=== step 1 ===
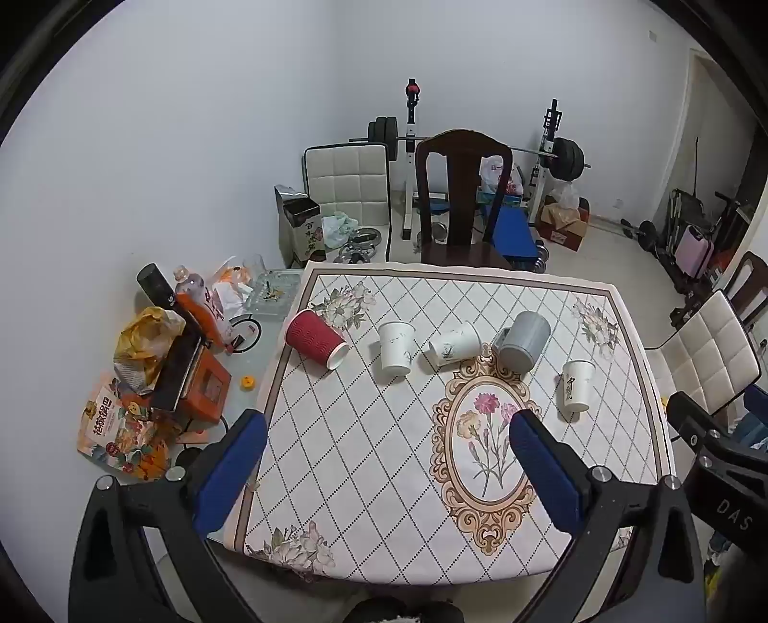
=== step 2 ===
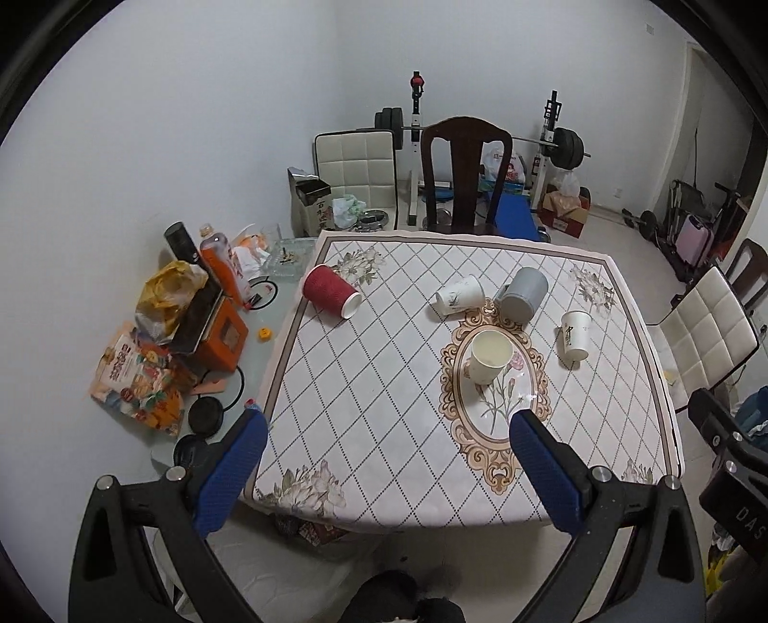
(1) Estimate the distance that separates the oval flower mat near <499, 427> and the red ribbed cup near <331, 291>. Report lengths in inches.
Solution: about 16.8 in
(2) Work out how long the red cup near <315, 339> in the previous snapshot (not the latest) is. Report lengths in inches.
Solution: about 5.1 in
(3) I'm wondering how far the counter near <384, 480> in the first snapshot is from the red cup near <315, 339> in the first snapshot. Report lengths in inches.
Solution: about 11.5 in
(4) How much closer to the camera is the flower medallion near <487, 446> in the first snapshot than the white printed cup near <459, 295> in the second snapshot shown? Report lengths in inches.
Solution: 4.6 in
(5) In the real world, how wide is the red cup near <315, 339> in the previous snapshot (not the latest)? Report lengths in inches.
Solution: about 3.1 in
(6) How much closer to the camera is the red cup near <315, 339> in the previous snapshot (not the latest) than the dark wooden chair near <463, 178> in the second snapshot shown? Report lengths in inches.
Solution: 26.5 in
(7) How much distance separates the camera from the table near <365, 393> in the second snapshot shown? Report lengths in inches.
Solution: about 21.1 in
